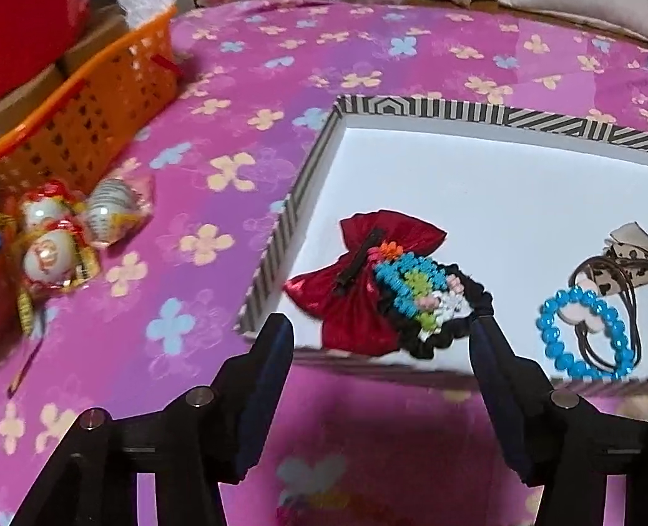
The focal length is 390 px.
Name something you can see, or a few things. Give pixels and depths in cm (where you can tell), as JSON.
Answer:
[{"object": "blue bead bracelet", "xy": [585, 337]}, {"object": "orange basket", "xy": [73, 112], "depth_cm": 29.6}, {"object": "black scrunchie", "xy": [416, 293], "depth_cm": 20.4}, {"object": "red paper bag", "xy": [17, 0]}, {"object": "red satin bow", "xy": [360, 287], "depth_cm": 21.9}]

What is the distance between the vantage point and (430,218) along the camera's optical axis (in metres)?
0.262

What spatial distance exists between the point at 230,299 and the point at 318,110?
0.725ft

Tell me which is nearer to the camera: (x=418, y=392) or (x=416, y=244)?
(x=418, y=392)

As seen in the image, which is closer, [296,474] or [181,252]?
[296,474]

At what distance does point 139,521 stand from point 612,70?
0.648 m

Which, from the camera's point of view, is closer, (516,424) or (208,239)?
(516,424)

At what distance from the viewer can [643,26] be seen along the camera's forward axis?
0.503m

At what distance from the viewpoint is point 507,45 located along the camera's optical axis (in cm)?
42.7

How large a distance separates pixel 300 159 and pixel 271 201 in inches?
1.92

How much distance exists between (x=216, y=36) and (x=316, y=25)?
0.164 m

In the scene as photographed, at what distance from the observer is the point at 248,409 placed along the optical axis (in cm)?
8.3

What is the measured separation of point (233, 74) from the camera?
45.0cm

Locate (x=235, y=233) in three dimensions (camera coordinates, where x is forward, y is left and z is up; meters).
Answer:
(0.285, 0.067, 0.021)

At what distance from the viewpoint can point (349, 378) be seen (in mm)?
206

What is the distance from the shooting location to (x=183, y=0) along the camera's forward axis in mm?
1095

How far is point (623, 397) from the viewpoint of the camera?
0.162m

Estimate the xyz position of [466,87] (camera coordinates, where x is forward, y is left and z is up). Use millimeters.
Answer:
(367, -152, 192)
